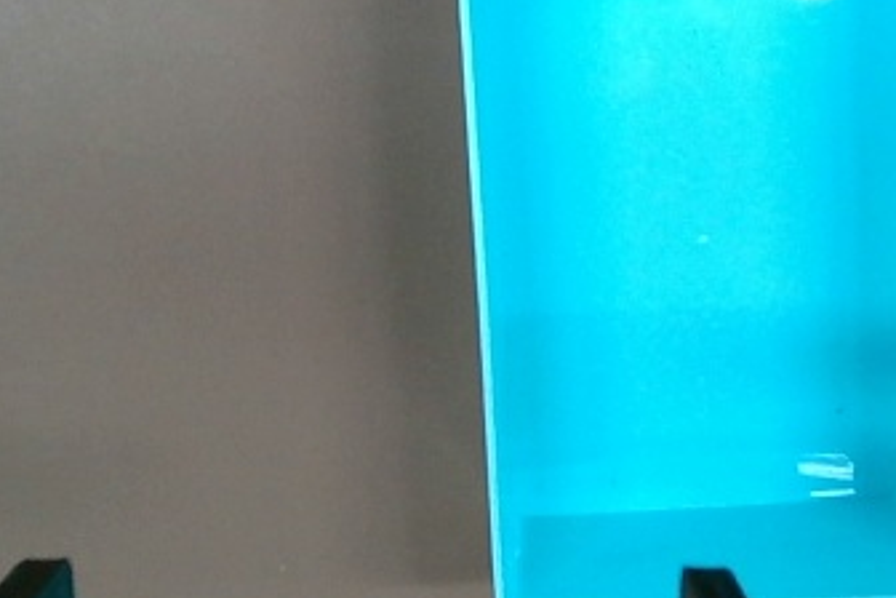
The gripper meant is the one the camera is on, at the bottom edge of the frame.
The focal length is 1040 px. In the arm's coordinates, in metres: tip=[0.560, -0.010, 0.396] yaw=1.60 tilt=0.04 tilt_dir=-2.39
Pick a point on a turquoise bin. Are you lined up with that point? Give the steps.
Turquoise bin: pixel (745, 238)
Where the gripper would land: (449, 264)
Offset right in the picture ≈ 0.158 m
Offset up in the picture ≈ 0.012 m
Picture right, in the arm's axes = (cos(yaw), sin(yaw)) = (cos(1.60), sin(1.60)) = (-0.029, 1.000)
Picture up, in the arm's axes = (-sin(yaw), cos(yaw)) = (-1.000, -0.029)
Move = offset right × picture right + offset up × picture up = 0.158 × (-0.029, 1.000) + 0.012 × (-1.000, -0.029) = (-0.017, 0.158) m
New position = tip + move = (0.560, -0.010) + (-0.017, 0.158) = (0.543, 0.148) m
Distance to move = √((-0.017)² + 0.158²) = 0.159 m
Lined up (within 0.02 m)? 0.159 ≥ 0.02, so no
